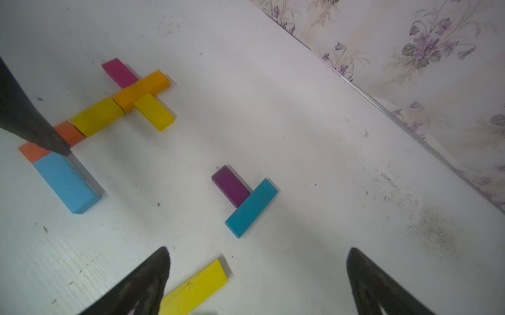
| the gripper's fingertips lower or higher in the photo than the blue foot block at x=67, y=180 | Lower |
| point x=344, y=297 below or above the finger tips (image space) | Below |
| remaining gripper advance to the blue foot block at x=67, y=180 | 12.7 centimetres |
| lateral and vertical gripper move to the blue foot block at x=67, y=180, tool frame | Left by 24.3 centimetres, down by 4.1 centimetres |
